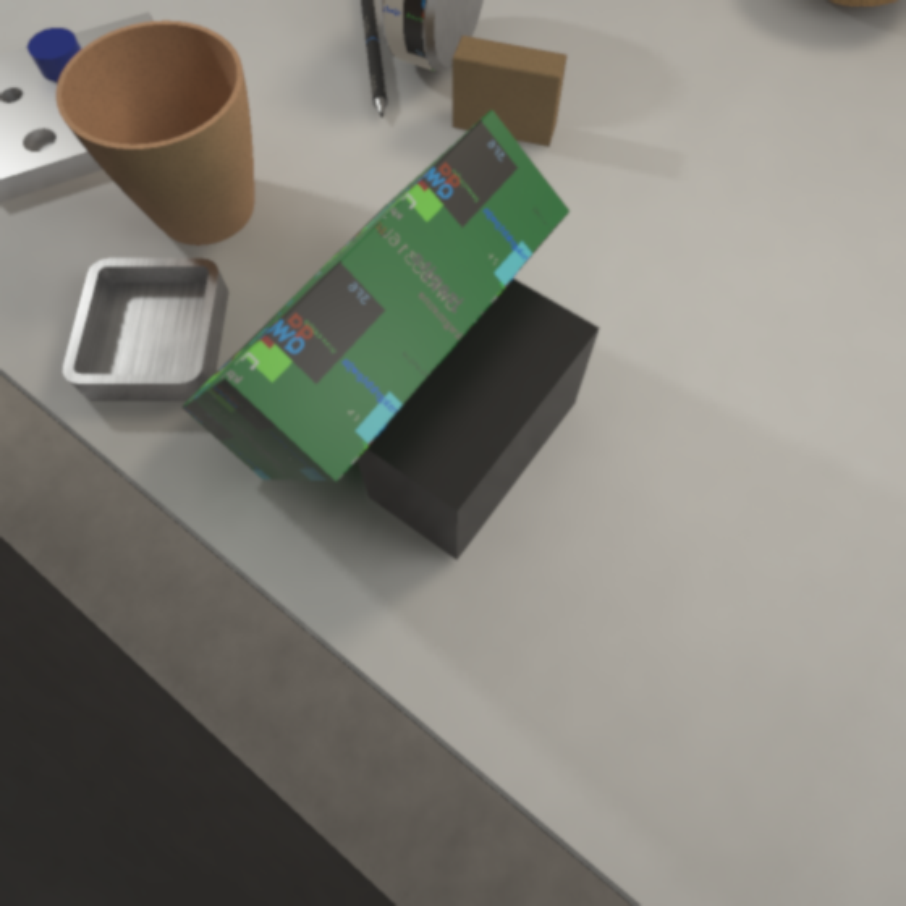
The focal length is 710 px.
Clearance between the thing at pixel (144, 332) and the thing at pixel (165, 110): 2 centimeters
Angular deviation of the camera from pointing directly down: 24°
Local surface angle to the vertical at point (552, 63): 89°
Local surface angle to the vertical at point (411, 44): 12°
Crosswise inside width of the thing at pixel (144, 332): 6 centimeters
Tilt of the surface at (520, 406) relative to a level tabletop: 0°
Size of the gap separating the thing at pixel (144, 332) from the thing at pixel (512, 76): 17 centimeters
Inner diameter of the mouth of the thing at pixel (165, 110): 8 centimeters
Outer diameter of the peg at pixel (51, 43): 3 centimeters
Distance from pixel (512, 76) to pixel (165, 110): 19 centimeters
